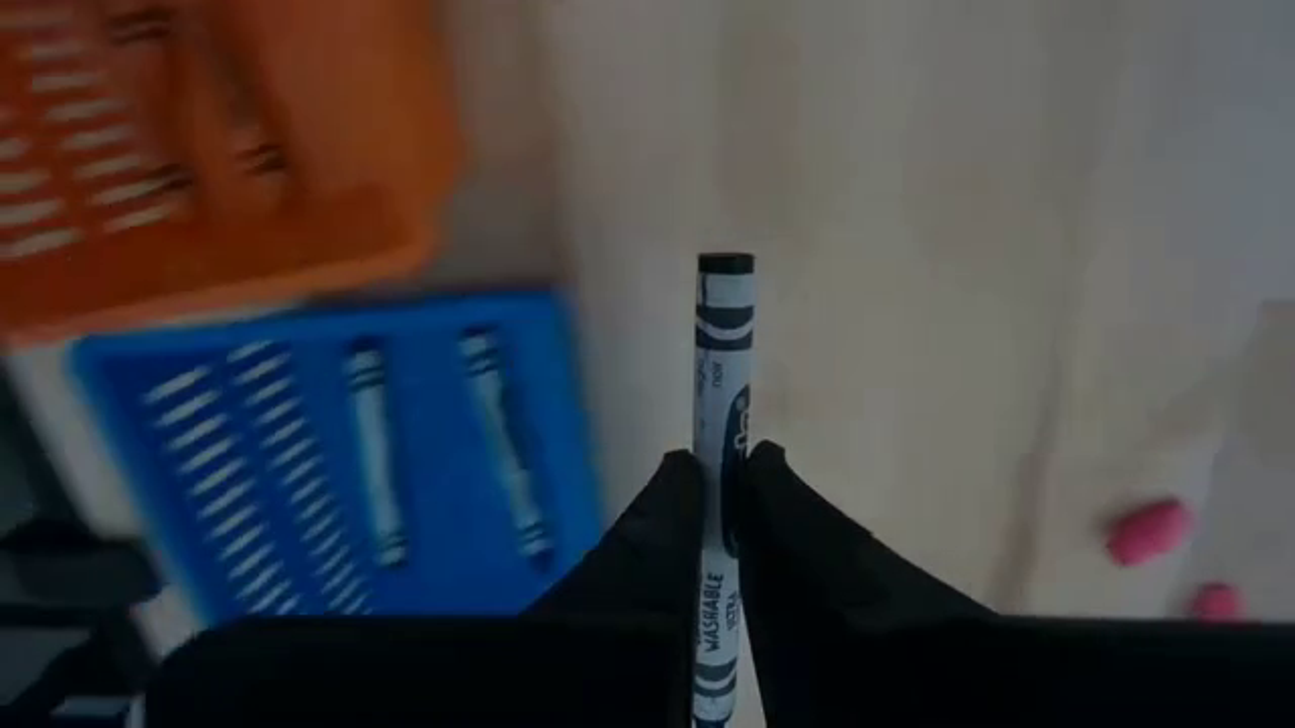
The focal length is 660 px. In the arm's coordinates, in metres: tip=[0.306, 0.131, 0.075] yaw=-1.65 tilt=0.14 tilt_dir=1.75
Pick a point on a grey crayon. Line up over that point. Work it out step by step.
Grey crayon: pixel (721, 385)
Going straight down, the gripper lands at: (728, 320)
Offset right in the image ≈ 0.000 m
Offset up in the image ≈ 0.019 m (measured in the arm's xy plane; from this camera angle, the point appears below the landing spot)
Image right, in the arm's axes = (cos(yaw), sin(yaw)) = (cos(-1.65), sin(-1.65)) = (-0.079, -0.997)
Image up, in the arm's axes = (-sin(yaw), cos(yaw)) = (0.997, -0.079)
Move = offset right × image right + offset up × image up = 0.000 × (-0.079, -0.997) + 0.019 × (0.997, -0.079) = (0.019, -0.002) m
Target = tip + move = (0.306, 0.131) + (0.019, -0.002) = (0.325, 0.129) m
Distance to move = √(0.019² + (-0.002)²) = 0.019 m
Lined up before the move (within 0.02 m)? 0.019 < 0.02, so yes
